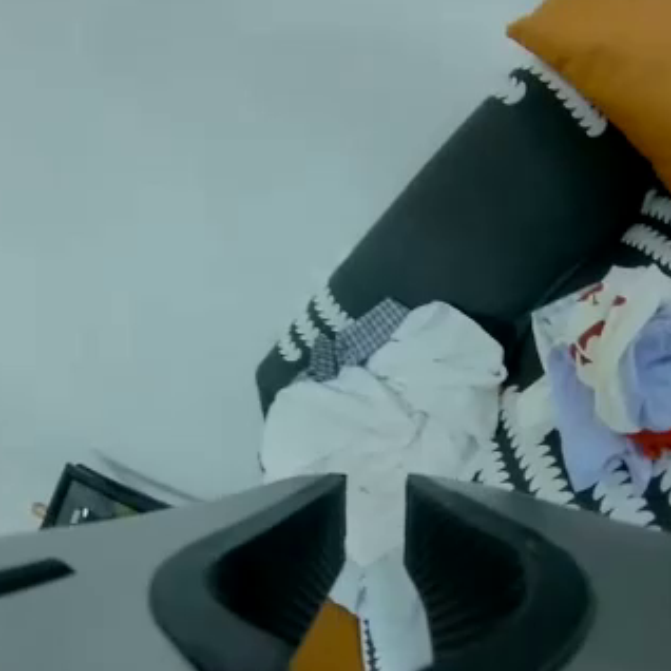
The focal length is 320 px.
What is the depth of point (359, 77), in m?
0.363
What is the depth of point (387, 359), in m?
0.458
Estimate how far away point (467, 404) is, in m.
0.405
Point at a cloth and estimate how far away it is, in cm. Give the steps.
Position in the image: (370, 330)
Opposite edges: (309, 369), (407, 311)
Size in the image = sqrt((407 - 309)**2 + (369 - 311)**2) = 114 px
Physical size ~ 17.4 cm
Distance = focal length * physical size / size in the image = 320 * 17.4 / 114 = 48.8 cm
